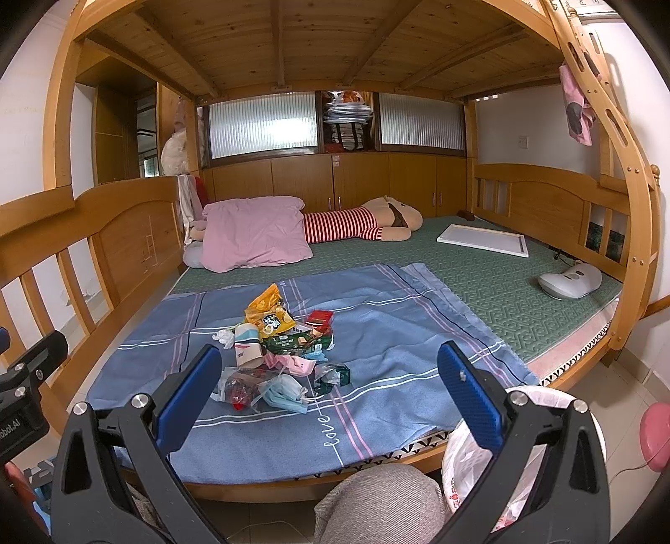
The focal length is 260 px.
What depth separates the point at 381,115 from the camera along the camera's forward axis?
1496 mm

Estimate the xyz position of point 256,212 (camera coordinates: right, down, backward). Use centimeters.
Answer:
(-36.7, -28.0, -118.9)

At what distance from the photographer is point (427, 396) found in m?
0.41

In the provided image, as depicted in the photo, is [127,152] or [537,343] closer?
[537,343]

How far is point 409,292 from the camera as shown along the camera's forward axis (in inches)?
30.28

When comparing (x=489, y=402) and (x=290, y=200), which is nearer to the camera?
(x=489, y=402)

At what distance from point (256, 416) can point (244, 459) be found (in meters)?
0.09

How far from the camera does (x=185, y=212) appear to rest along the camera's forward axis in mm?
1166

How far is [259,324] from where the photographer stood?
0.55 meters

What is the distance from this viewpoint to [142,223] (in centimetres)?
76.2

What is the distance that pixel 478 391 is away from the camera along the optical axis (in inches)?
2.87

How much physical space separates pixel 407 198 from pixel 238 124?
1.25 m

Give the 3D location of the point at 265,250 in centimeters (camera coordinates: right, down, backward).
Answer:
(-28.6, -8.8, -106.6)

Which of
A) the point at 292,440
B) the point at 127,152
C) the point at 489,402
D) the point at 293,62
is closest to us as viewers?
the point at 489,402

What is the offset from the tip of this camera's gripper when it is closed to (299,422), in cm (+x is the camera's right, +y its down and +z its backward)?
(-5.8, 22.1, -25.1)

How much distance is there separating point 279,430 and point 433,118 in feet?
6.56

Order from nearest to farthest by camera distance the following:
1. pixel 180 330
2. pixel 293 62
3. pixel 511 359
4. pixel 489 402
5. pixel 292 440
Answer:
pixel 489 402 → pixel 292 440 → pixel 511 359 → pixel 180 330 → pixel 293 62

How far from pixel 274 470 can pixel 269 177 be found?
5.018 ft

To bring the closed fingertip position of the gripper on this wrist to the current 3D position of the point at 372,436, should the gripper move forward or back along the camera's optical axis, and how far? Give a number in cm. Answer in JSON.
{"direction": "forward", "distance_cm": 21.3}

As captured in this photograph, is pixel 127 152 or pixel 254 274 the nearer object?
pixel 254 274

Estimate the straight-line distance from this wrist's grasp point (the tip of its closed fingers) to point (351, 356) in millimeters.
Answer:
434

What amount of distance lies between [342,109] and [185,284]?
1.55 meters

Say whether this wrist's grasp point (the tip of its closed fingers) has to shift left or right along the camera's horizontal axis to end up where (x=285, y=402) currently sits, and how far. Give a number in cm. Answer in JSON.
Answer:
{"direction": "left", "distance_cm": 8.3}

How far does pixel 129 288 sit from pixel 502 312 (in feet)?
3.81

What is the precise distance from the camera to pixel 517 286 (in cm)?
74.4

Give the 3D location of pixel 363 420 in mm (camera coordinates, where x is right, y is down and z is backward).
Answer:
(51, 249, -374)

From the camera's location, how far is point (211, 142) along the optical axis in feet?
4.62
